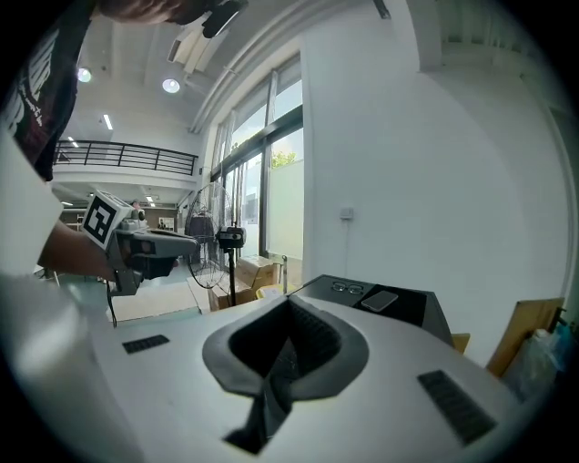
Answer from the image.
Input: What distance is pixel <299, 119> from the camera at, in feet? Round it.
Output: 5 ft
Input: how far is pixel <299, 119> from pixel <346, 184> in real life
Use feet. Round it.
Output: 4 ft
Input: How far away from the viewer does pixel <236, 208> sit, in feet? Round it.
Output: 9 ft
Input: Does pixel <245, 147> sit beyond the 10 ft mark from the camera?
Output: Nope
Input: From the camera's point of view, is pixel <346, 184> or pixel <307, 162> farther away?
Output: Pixel <307, 162>
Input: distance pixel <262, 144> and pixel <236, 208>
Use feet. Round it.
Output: 4 ft
